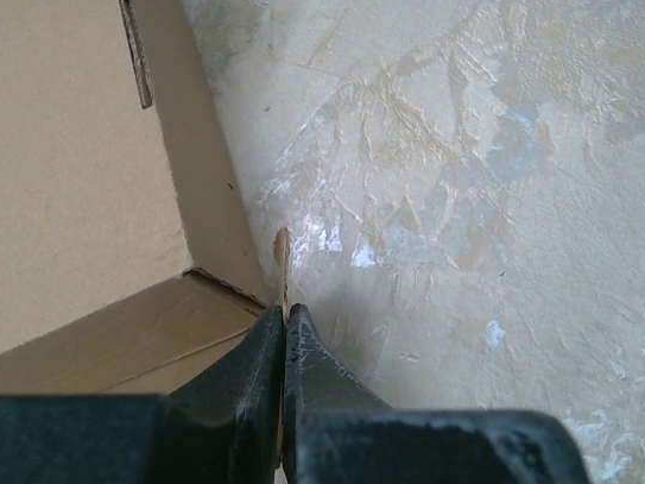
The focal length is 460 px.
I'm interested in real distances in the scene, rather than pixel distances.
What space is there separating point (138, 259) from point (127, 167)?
32 millimetres

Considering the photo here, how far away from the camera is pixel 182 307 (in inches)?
5.66

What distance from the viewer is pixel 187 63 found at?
0.677 ft

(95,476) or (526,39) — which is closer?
(95,476)

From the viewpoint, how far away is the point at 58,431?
31mm

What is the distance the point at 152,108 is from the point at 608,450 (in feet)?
0.583

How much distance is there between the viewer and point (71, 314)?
13.0 cm

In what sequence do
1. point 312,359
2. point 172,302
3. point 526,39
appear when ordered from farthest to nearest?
point 526,39 > point 172,302 > point 312,359

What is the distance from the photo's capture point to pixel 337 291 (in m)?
0.178

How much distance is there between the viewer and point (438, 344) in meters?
0.163

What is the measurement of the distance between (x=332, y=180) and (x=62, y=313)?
0.368 feet

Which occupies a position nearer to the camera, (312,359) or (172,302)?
(312,359)

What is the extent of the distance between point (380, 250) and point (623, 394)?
3.58 inches

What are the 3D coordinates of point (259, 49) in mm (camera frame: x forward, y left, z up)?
(230, 32, 97)

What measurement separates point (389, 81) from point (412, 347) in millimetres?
116

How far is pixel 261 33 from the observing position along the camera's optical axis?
0.233m

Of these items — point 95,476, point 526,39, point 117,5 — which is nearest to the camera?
point 95,476

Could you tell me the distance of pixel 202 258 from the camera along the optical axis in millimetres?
134

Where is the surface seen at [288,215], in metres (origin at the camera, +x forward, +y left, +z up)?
(0.194, 0.015, 0.011)

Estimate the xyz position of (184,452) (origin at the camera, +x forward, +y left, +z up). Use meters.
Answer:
(0.038, 0.011, -0.018)

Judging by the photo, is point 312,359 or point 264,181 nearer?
point 312,359

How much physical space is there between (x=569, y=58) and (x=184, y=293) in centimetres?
17.4

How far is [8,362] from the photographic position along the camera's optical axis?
0.137 m
